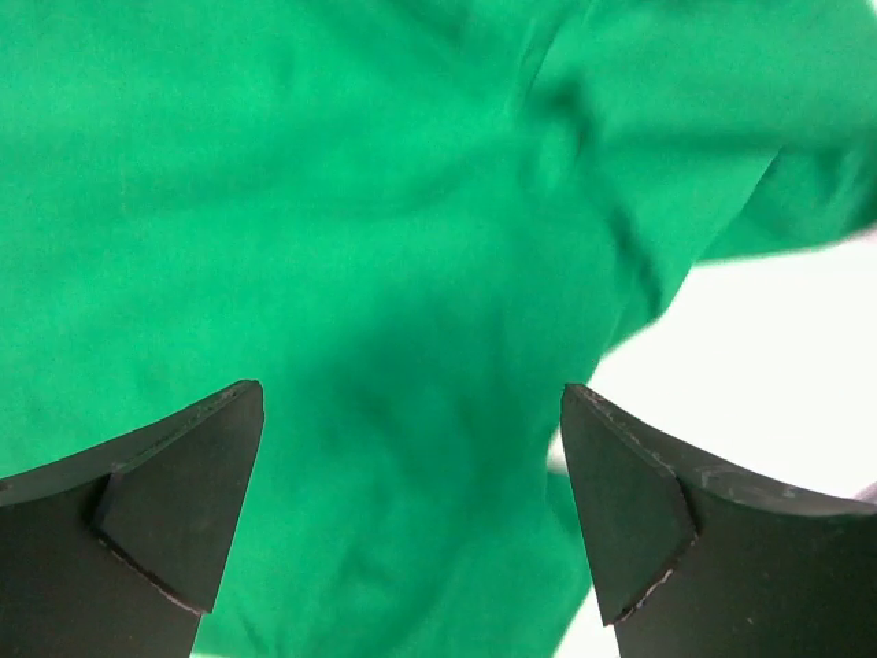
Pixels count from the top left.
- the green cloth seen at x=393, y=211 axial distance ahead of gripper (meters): 0.121
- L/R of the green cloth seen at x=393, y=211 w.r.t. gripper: left
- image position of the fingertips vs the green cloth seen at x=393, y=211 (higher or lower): lower
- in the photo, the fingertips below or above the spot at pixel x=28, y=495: above
